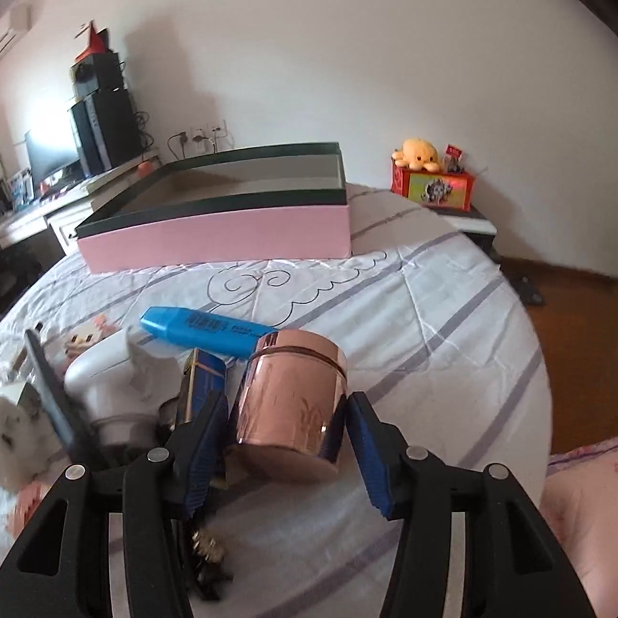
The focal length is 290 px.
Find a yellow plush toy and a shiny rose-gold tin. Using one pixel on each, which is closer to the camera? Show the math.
Yellow plush toy: pixel (418, 155), depth ≈ 90.0 cm
Shiny rose-gold tin: pixel (291, 398), depth ≈ 9.8 cm
Depths: 9.8 < 90.0
Closer: shiny rose-gold tin
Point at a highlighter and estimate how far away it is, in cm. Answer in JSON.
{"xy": [183, 327], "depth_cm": 17.5}
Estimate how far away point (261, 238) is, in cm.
23.1
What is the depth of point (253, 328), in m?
0.17
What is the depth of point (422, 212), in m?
0.28
